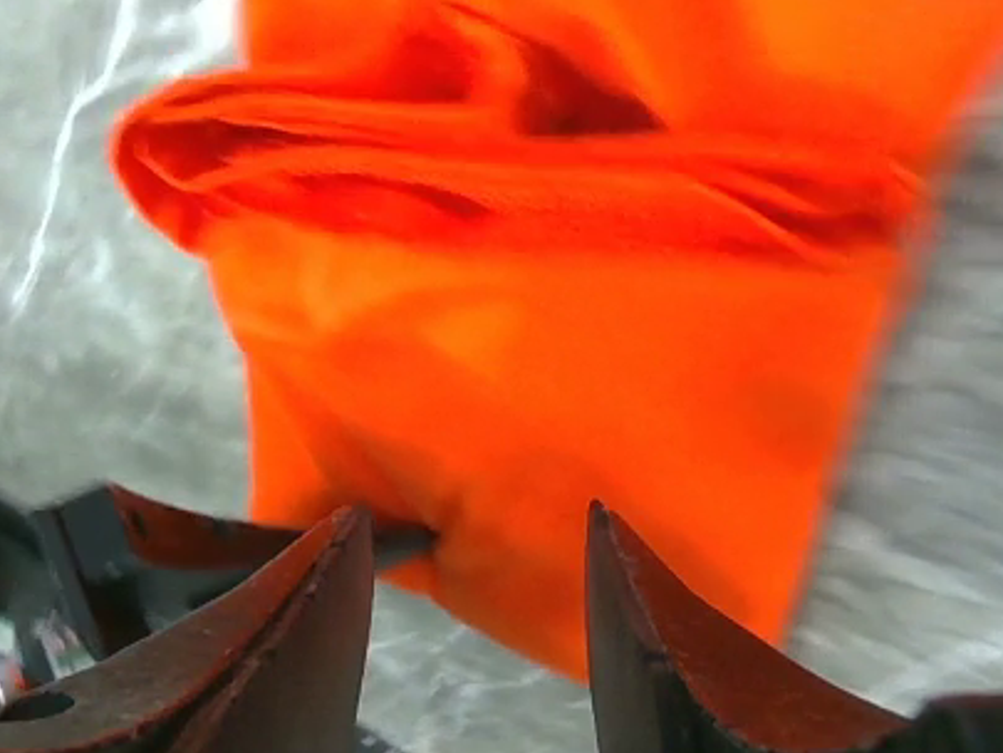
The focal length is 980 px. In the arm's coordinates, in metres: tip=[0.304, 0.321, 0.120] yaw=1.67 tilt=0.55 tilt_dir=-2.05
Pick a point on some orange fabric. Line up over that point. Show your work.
Orange fabric: pixel (553, 206)
Going straight down, the gripper lands at: (682, 281)
Error right in the image ~ -0.030 m
Error up in the image ~ 0.014 m
Image right, in the arm's axes = (cos(yaw), sin(yaw)) = (cos(1.67), sin(1.67)) = (-0.099, 0.995)
Image up, in the arm's axes = (-sin(yaw), cos(yaw)) = (-0.995, -0.099)
Move = error right * image right + error up * image up = -0.030 * (-0.099, 0.995) + 0.014 * (-0.995, -0.099) = (-0.011, -0.031) m
Target = tip + move = (0.304, 0.321) + (-0.011, -0.031) = (0.293, 0.290) m
Length of the move = sqrt((-0.011)**2 + (-0.031)**2) = 0.033 m
Lined up before moving (within 0.02 m)? 0.033 >= 0.02, so no
